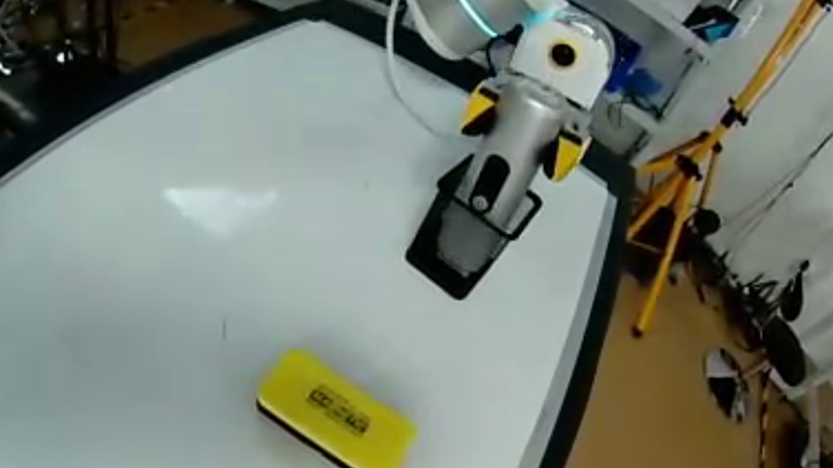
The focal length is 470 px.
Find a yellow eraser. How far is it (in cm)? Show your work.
Location: (361, 433)
Endpoints: (268, 371), (403, 462)
Span in pixels = √((403 - 268)² + (462 - 371)²) = 163 px
True span ≈ 11.2 cm
Distance from the camera = focal length × true span / span in pixels = 470 × 11.2 / 163 = 32.3 cm
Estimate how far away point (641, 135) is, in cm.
192.2
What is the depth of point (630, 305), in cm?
174.9
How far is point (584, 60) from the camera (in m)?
0.33
